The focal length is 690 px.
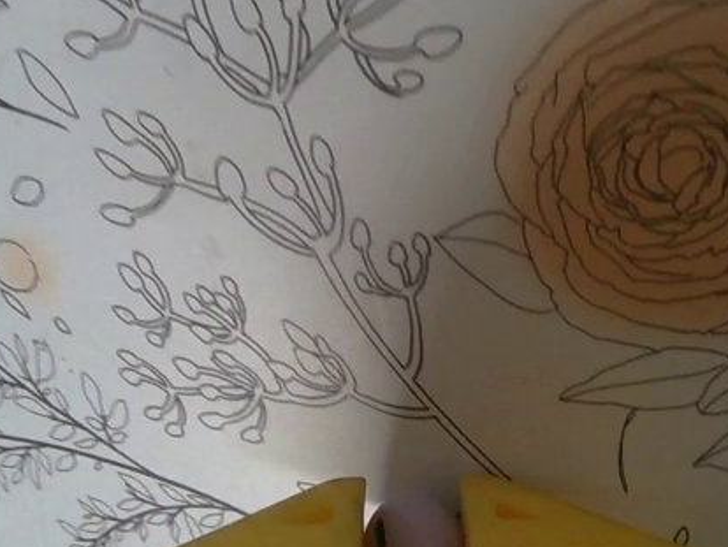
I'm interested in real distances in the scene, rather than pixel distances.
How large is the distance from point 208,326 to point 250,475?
2.5 centimetres

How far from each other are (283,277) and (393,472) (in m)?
0.031

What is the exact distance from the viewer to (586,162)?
0.237 ft

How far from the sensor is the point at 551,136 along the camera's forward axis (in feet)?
0.238

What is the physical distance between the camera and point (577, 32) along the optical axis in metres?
0.068

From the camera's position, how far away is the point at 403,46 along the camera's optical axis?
75mm

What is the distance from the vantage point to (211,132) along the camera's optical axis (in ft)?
0.288

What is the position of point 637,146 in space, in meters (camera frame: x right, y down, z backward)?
(0.029, -0.013, -0.070)

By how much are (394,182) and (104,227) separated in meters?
0.045

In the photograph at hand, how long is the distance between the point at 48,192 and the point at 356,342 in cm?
5.0

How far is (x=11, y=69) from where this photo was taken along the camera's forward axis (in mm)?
96

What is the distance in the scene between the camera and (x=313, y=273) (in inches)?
3.53

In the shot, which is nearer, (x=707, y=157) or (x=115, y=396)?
(x=707, y=157)

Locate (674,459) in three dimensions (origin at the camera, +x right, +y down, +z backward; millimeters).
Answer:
(37, 22, -81)

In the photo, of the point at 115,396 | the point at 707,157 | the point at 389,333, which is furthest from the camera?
the point at 115,396

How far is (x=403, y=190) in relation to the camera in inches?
3.19

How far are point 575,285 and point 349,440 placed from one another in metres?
0.040

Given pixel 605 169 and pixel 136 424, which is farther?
pixel 136 424

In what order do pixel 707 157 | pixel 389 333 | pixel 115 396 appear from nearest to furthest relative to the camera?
pixel 707 157, pixel 389 333, pixel 115 396

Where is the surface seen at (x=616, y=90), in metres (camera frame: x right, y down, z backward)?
(0.026, -0.019, -0.068)

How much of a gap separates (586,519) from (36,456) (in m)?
0.096

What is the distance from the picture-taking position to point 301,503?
84mm

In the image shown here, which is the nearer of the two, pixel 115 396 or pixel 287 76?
pixel 287 76
